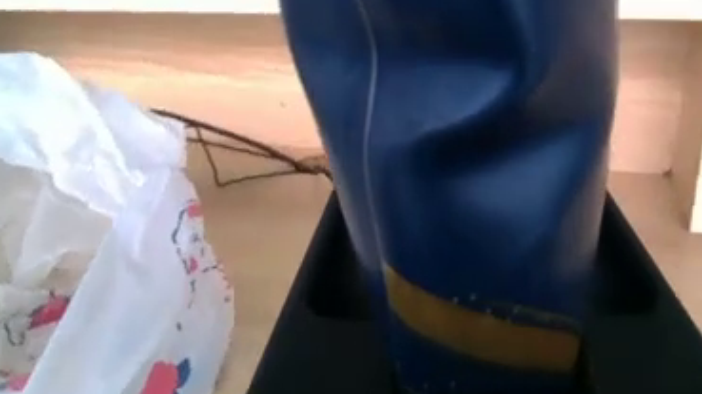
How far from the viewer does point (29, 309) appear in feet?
1.385

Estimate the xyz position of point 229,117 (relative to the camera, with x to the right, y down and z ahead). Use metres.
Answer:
(-0.126, -0.084, 0.665)

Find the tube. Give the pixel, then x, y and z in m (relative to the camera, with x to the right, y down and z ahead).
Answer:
[446, 58], at (0.008, -0.012, 0.054)

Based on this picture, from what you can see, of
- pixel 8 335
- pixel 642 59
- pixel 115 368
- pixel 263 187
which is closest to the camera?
pixel 115 368

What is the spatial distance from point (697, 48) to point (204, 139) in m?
0.474

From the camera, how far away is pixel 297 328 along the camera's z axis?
8.0 cm

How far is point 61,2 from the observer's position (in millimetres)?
541

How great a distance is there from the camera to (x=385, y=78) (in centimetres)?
5.6

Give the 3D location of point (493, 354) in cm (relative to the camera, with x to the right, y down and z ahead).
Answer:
(1.6, 1.7, 6.8)

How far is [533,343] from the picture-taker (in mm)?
68

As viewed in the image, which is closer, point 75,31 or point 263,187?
point 263,187

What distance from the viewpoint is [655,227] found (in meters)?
0.465

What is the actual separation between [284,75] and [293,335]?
1.846ft

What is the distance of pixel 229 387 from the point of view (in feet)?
1.158

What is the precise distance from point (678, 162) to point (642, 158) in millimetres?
45

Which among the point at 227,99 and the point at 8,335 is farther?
the point at 227,99

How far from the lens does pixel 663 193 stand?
1.655 ft

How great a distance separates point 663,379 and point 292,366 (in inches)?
1.67
